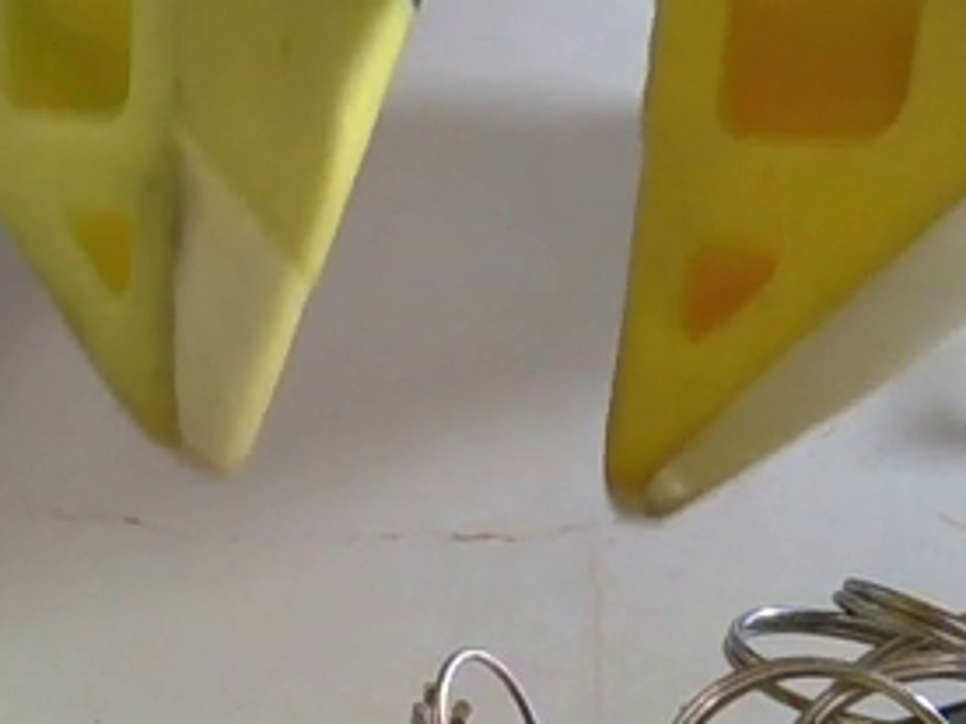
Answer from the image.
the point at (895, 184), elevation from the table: 18.4 centimeters
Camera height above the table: 23.2 centimeters
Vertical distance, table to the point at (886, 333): 17.4 centimeters
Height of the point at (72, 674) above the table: 0.0 centimeters
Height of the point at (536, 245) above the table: 0.0 centimeters
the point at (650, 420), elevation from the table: 17.1 centimeters
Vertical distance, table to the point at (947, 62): 18.9 centimeters
